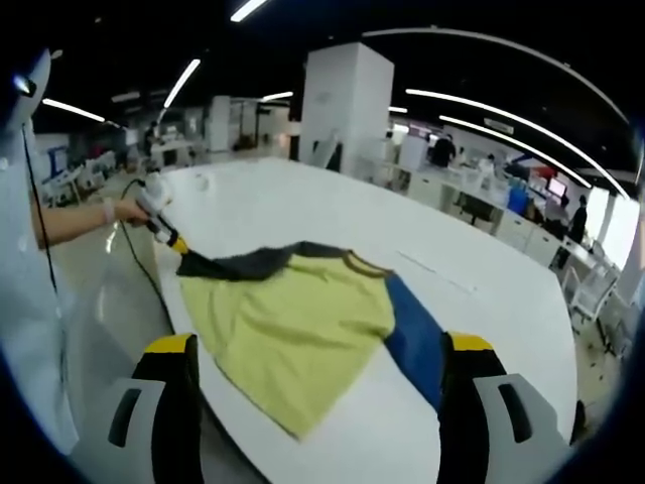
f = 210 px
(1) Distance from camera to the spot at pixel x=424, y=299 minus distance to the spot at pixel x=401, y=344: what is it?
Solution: The gap is 110 mm.
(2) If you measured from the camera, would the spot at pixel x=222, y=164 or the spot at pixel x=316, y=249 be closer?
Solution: The closer one is the spot at pixel x=316, y=249.
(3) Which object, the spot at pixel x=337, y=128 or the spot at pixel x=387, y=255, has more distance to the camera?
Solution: The spot at pixel x=337, y=128.
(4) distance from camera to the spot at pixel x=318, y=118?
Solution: 2912 mm from the camera.
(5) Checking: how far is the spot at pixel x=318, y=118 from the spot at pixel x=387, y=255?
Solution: Just about 3057 mm.
